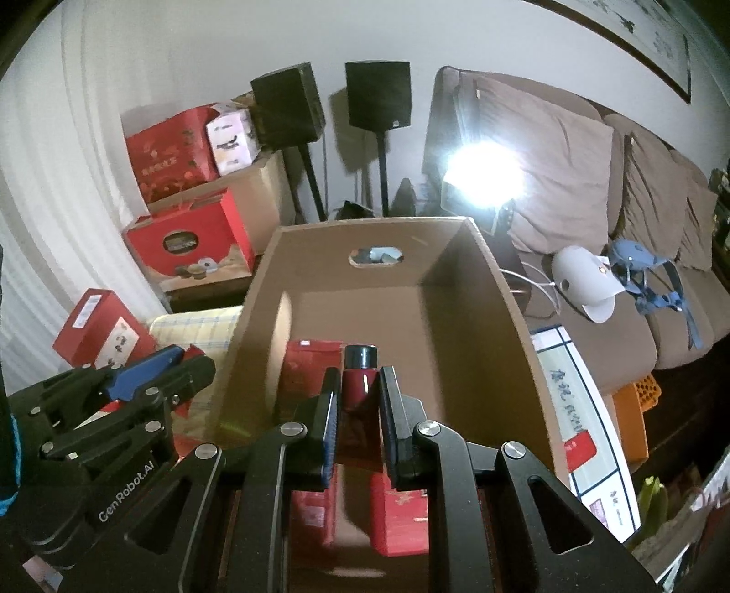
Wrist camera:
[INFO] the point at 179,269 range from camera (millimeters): 627
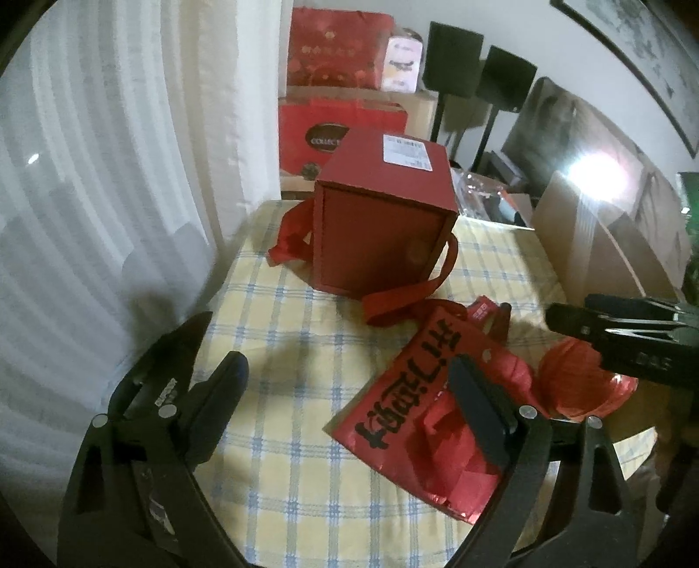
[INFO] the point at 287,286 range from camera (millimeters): 249
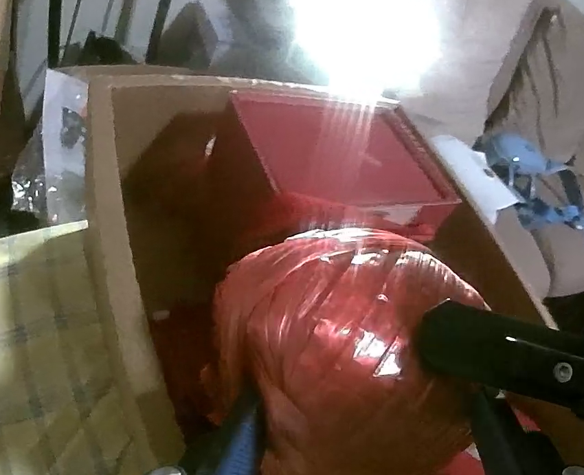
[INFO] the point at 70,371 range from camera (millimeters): 216
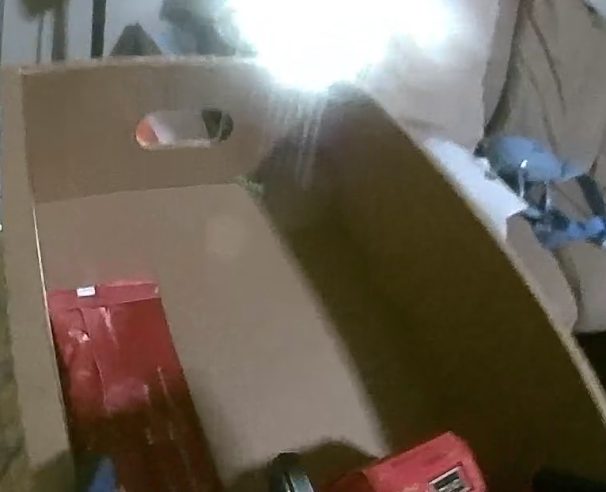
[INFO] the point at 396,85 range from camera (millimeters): 842
